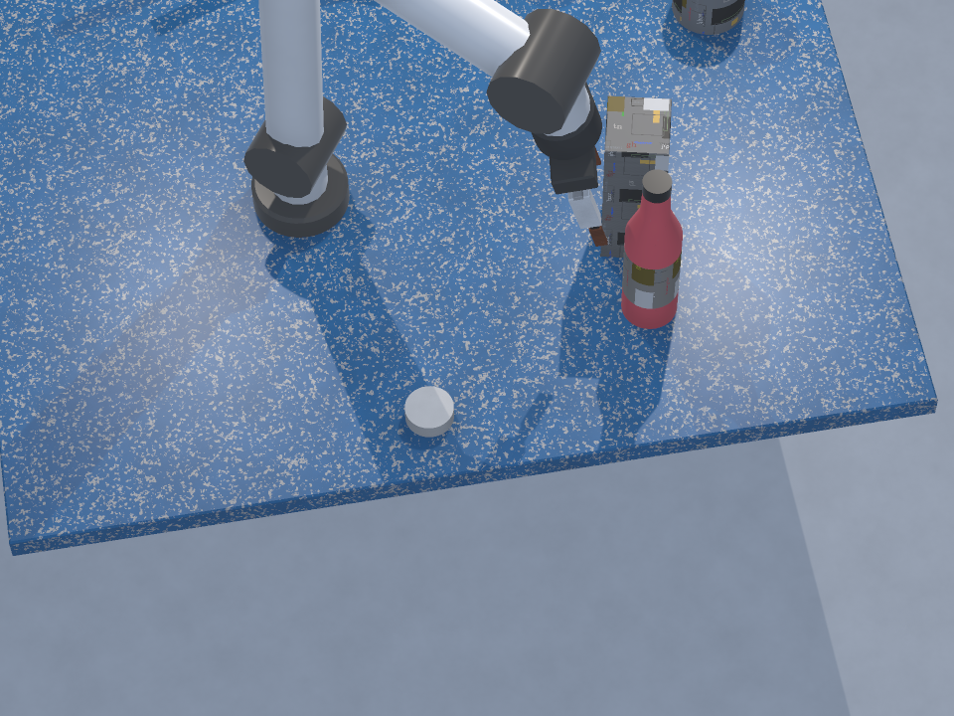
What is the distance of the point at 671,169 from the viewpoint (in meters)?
3.410

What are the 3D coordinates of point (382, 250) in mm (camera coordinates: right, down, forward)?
(-103, -117, 3358)

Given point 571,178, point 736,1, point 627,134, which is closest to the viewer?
point 571,178

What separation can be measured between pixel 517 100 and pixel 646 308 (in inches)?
17.21

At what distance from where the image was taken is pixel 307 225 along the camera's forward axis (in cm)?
334.5

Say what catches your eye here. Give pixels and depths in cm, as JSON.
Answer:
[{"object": "bottle", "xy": [652, 257], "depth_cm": 318.3}, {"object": "cap", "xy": [429, 411], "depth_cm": 322.9}]

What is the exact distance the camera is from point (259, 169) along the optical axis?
3.292 m

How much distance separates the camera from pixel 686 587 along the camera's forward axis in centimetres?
399.2

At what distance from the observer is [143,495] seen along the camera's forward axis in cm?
320.1

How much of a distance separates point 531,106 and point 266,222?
1.803 ft

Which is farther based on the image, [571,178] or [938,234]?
[938,234]

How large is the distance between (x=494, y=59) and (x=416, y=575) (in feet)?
4.076

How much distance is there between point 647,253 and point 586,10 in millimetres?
453

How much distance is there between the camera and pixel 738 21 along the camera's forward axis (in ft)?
11.507

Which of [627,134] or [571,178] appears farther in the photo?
[627,134]

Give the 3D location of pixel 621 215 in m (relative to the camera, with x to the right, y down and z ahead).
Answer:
(0.153, -0.151, 3.280)

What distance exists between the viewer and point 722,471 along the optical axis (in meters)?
4.081

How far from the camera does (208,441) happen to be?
127.35 inches
